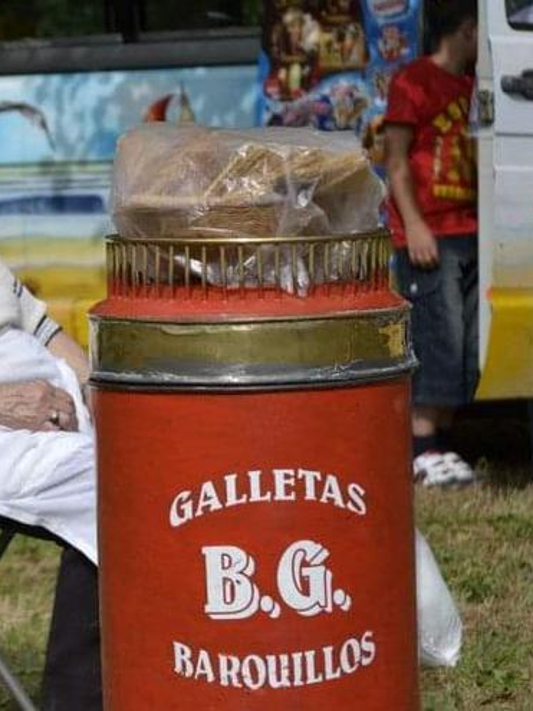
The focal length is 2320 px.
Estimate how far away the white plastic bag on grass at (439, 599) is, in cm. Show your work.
Edge pixels: (422, 533), (428, 665)
Actual size ≈ 22.2 cm
Apparent size = √((428 - 422)² + (665 - 533)²) = 132 px
Distance = focal length × actual size / apparent size = 2320 × 22.2 / 132 = 390.2 cm
